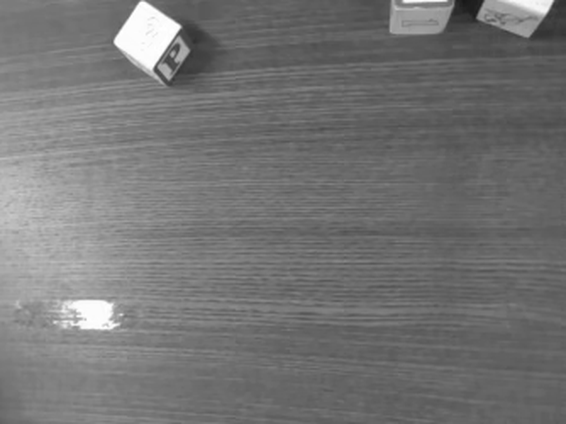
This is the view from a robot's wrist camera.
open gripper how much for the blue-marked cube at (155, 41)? 1.6 inches wide.
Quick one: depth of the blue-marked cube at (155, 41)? 12.4 inches from the camera.
